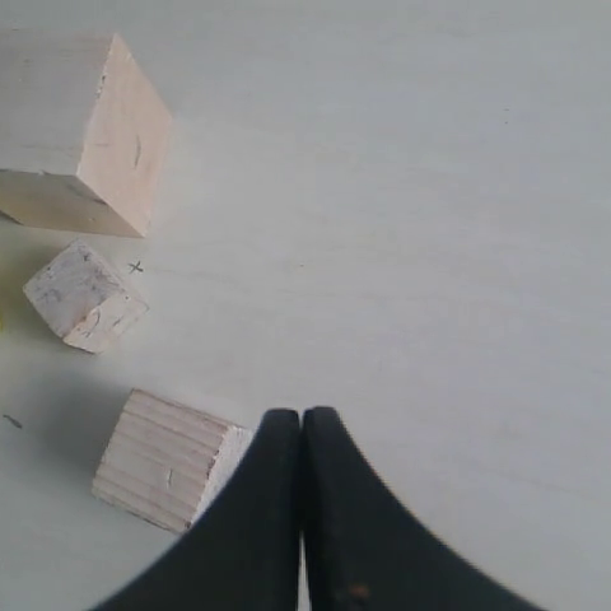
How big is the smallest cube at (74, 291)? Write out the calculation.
Actual span ≈ 5.2 cm
Endpoints: (48, 265), (119, 335)
Apparent span = √((119 - 48)² + (335 - 265)²) = 100 px
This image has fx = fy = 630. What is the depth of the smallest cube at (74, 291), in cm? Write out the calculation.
Depth = focal length · actual span / apparent span = 630 · 5.2 / 100 = 32.8 cm
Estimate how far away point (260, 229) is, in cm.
35.4
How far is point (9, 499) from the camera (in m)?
0.34
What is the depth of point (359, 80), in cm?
37.0
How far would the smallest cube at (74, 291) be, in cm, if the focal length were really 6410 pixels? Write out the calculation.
Depth = focal length · actual span / apparent span = 6410 · 5.2 / 100 = 333.3 cm
